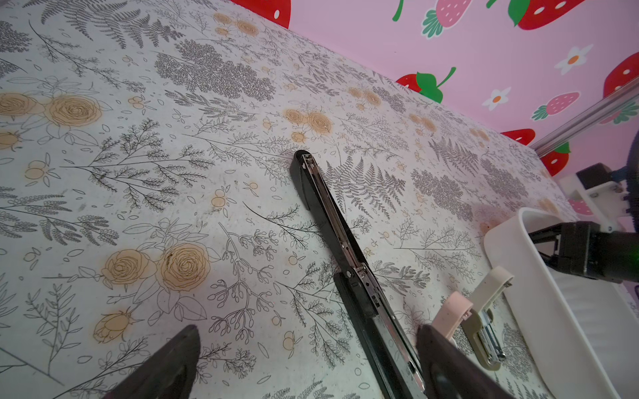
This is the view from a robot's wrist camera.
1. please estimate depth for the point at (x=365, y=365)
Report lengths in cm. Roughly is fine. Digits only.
21
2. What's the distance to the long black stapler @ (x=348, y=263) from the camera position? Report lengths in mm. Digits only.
222
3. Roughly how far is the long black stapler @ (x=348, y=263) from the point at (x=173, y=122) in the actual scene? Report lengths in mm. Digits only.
241
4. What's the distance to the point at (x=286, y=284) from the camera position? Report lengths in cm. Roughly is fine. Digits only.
22
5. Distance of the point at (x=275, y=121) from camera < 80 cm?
yes
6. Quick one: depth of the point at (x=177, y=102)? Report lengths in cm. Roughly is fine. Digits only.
27
